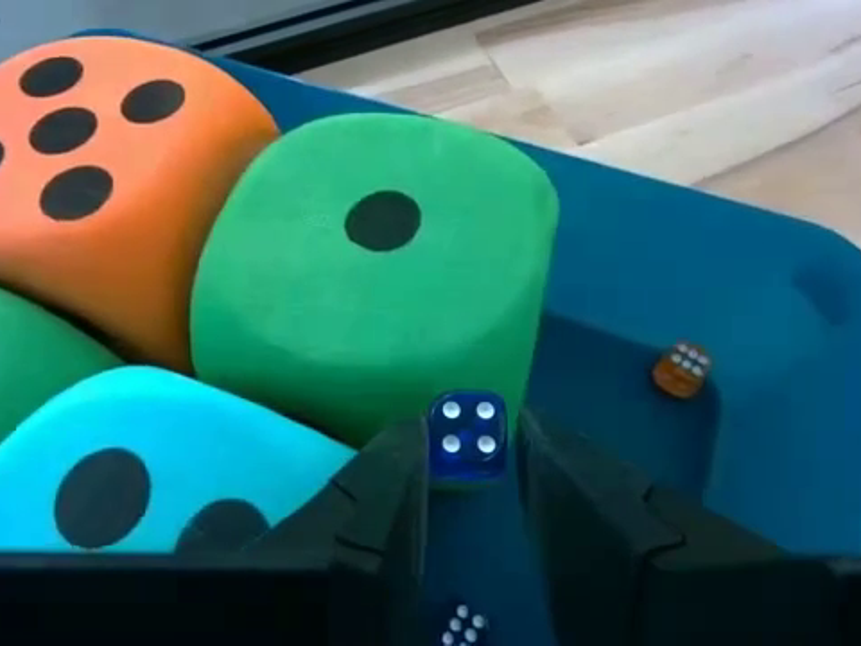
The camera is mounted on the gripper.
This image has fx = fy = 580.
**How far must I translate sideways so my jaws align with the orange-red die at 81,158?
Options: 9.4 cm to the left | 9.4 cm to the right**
9.4 cm to the left

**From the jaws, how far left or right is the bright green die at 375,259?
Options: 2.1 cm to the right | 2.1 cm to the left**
2.1 cm to the left

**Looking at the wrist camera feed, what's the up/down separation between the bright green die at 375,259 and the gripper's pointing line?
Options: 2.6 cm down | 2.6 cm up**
2.6 cm up

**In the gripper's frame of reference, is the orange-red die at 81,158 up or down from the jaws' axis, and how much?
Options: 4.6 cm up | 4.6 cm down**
4.6 cm up

